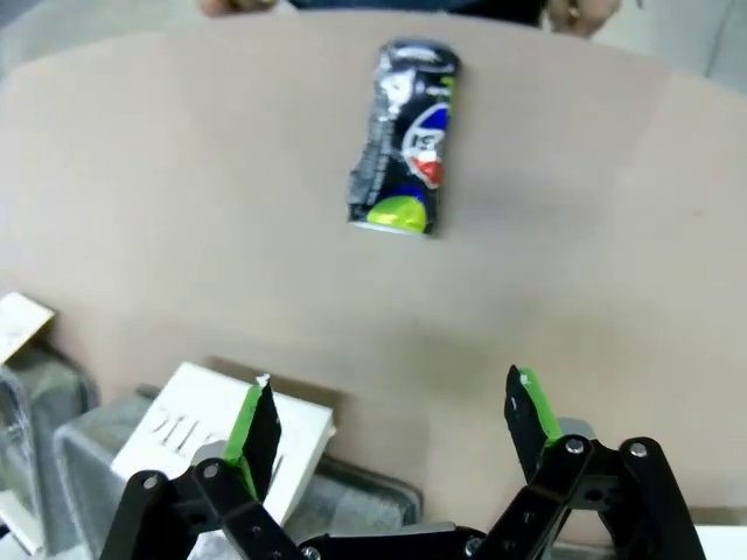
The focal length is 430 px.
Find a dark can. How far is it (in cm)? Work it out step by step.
Pixel: (405, 140)
Edges: (368, 129), (444, 141)
Apparent size = sqrt((444 - 368)^2 + (141 - 129)^2) = 77 px
Actual size: about 4.3 cm
Distance = focal length * actual size / apparent size = 430 * 4.3 / 77 = 24.0 cm
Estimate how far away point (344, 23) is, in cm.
26.6
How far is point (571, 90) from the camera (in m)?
0.225
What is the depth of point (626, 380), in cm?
23.0
